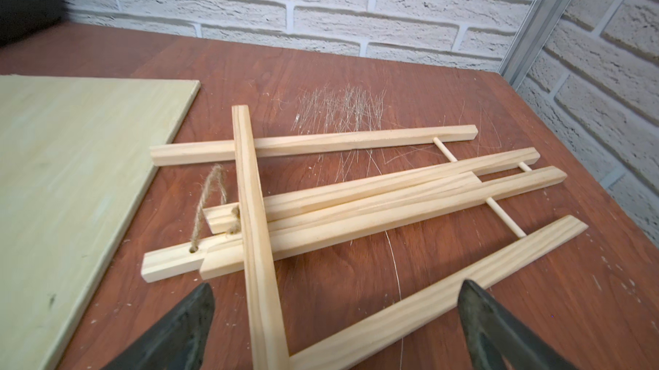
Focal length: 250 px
Q: how much further does the gripper need to advance to be level with the board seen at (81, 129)
[A] 451 mm
[B] 98 mm
[C] 272 mm
[D] 163 mm
A: [D] 163 mm
Q: Operator question: is the board to the gripper's left in this view?
[A] Yes
[B] No
A: [A] Yes
